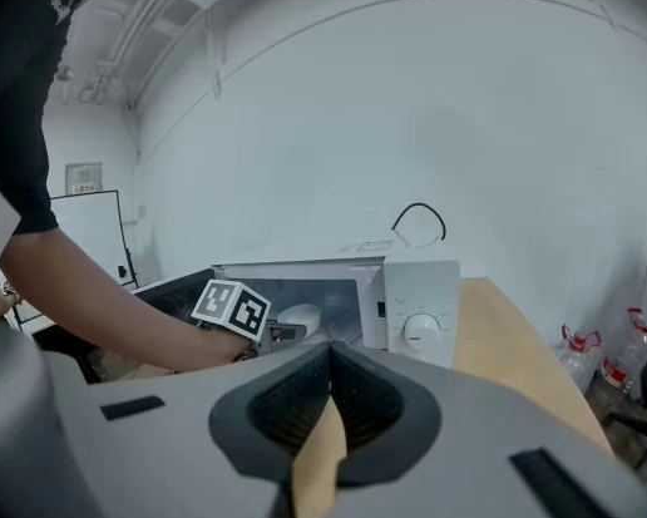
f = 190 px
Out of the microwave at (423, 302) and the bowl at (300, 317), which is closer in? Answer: microwave
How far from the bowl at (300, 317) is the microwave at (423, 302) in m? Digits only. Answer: 0.273
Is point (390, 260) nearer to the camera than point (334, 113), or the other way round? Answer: point (390, 260)
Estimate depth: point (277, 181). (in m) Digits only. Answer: 0.876
